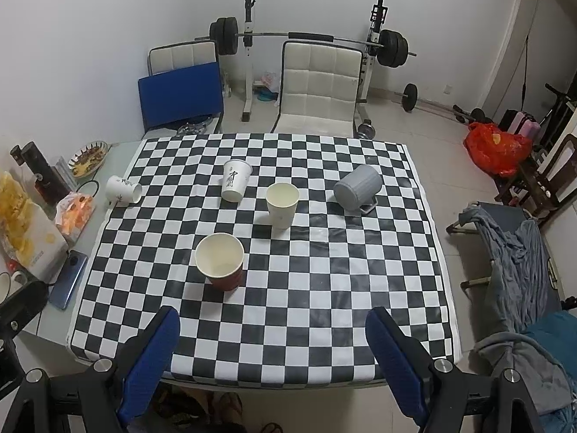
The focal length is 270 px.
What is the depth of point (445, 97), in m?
2.164
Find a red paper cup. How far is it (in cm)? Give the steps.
Pixel: (220, 262)
Edge pixels: (194, 260), (243, 263)
Size in pixels = sqrt((243 - 194)**2 + (263 - 260)**2) = 49 px
True size ~ 8.7 cm
Depth = focal length * true size / size in pixels = 270 * 8.7 / 49 = 47.9 cm
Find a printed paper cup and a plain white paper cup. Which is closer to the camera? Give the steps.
Printed paper cup: at (236, 181), depth ~ 62.5 cm
Plain white paper cup: at (281, 204), depth ~ 54.8 cm
Compare the depths: 54.8 < 62.5
Answer: plain white paper cup
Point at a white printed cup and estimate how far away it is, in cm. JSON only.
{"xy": [124, 190], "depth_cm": 62.5}
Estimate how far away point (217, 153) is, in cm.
76.0
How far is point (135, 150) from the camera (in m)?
0.791
